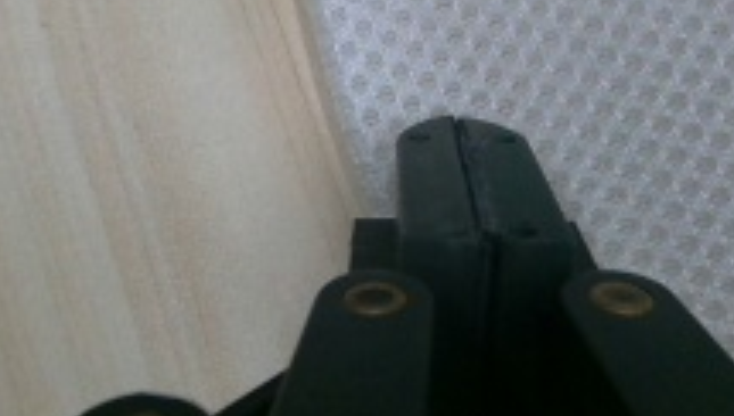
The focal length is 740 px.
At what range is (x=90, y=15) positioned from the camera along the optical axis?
0.382 ft

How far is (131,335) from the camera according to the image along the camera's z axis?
0.381 feet

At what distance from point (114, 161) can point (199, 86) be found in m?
0.018

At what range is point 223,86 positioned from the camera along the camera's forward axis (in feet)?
0.378

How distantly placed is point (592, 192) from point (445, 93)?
2.7 cm

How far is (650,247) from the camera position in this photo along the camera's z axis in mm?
111

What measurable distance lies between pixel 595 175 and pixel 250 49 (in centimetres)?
5.7

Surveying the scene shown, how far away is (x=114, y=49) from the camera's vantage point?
116mm

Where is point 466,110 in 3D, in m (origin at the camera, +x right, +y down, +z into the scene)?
(0.015, -0.015, 0.113)

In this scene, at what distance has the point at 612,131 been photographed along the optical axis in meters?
0.111

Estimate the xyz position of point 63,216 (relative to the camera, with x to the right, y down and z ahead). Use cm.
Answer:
(-4.7, 0.1, 11.7)

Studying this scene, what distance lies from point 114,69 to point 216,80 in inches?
0.64

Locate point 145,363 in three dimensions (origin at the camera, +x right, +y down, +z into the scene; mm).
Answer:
(-33, 23, 116)

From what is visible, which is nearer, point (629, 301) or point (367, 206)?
point (629, 301)

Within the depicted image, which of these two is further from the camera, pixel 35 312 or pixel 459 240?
pixel 35 312

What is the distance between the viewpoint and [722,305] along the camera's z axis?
0.109 meters

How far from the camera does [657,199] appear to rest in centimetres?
11.0

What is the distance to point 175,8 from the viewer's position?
0.116 metres

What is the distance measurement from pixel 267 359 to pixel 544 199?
2.22 inches

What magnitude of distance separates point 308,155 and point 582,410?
6.3 centimetres
